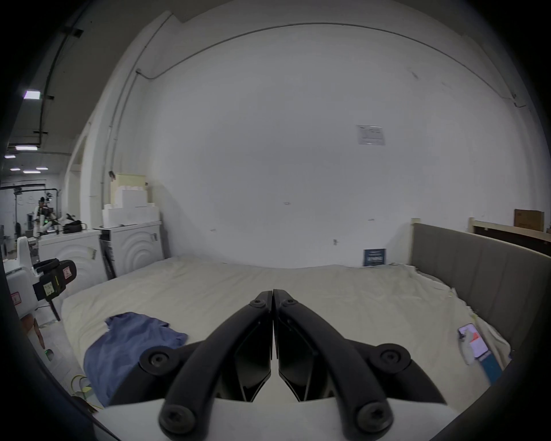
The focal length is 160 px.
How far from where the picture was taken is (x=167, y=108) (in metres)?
1.394

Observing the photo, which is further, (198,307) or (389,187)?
(389,187)

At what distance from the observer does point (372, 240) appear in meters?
1.052

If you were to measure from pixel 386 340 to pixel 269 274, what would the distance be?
0.791 meters

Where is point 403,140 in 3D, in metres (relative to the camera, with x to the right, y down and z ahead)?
(0.997, -0.632, 0.918)

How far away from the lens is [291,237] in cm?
118.6

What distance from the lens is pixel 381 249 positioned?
103.6 centimetres

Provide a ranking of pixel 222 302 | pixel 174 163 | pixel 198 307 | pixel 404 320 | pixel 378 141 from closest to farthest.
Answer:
1. pixel 404 320
2. pixel 198 307
3. pixel 222 302
4. pixel 378 141
5. pixel 174 163

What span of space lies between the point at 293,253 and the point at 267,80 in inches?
60.12

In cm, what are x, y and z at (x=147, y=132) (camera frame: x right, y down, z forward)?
(-170.2, -116.9, 149.8)

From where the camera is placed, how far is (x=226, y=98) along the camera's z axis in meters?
1.214

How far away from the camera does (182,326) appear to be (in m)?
0.471

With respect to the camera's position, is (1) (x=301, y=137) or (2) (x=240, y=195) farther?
(2) (x=240, y=195)

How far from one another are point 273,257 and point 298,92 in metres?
1.371

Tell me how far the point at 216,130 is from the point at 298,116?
0.721m

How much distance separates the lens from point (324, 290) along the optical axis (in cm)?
76.2

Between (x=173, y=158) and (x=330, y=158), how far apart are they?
1.500m

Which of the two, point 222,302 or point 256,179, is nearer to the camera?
point 222,302

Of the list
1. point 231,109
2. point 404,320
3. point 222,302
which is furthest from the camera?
point 231,109

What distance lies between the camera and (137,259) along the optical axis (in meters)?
1.054

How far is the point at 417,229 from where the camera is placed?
0.831 meters

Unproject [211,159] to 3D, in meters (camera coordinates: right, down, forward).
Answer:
(-0.560, -0.534, 1.290)

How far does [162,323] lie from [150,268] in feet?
2.525
